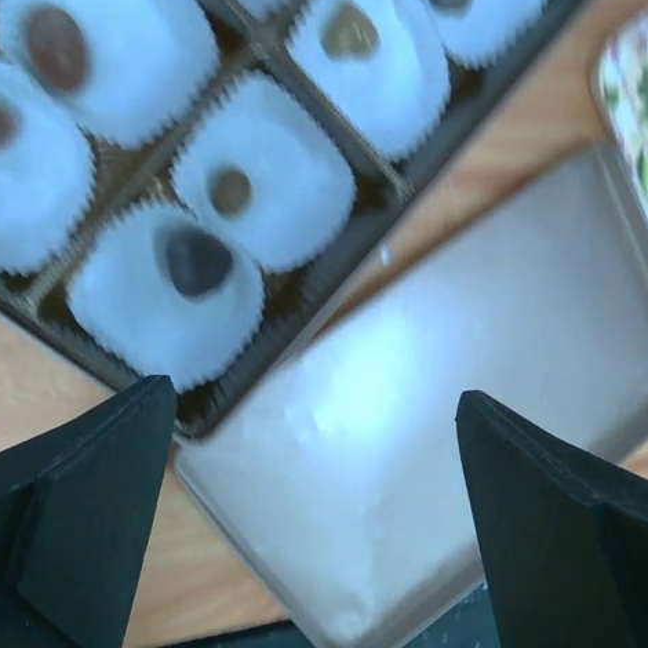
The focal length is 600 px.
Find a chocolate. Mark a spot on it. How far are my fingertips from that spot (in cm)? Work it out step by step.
Where the fingertips would meet: pixel (313, 397), depth ≈ 14.9 cm
Chocolate: pixel (55, 44), depth ≈ 25.7 cm
Ahead = object depth - fingertip depth = 25.7 - 14.9 = 10.8 cm
Right of the fingertips ≈ -11.3 cm
Down from the fingertips ≈ -14.0 cm
Total distance = sqrt(ahead^2 + right^2 + down^2) = sqrt(10.8^2 + (-11.3)^2 + (-14.0)^2) = 21.0 cm
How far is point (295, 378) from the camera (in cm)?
34.0
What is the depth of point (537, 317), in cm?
38.2
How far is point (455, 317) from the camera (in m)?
0.364
